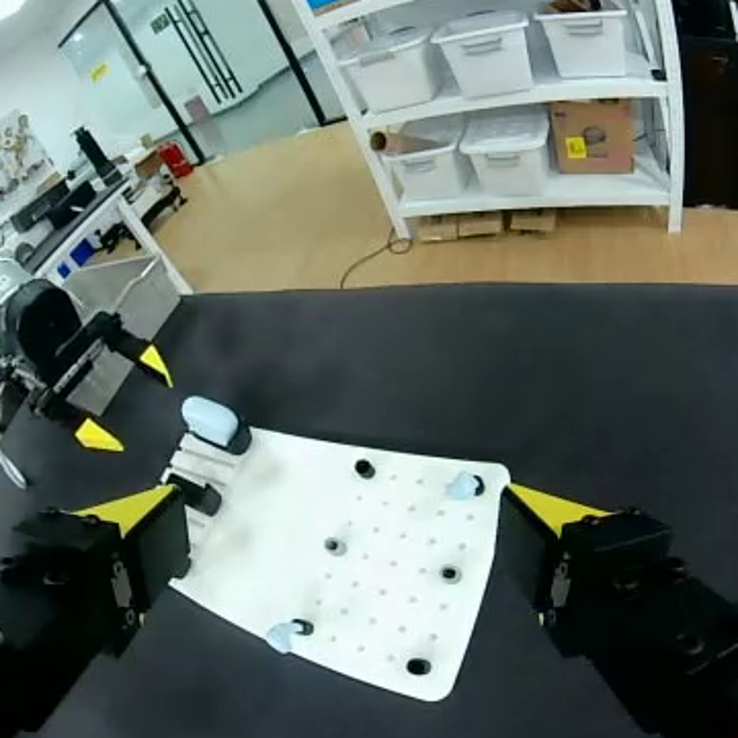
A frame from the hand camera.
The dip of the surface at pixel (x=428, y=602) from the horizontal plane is 0°.
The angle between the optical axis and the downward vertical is 44°.
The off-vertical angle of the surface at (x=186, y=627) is 90°.
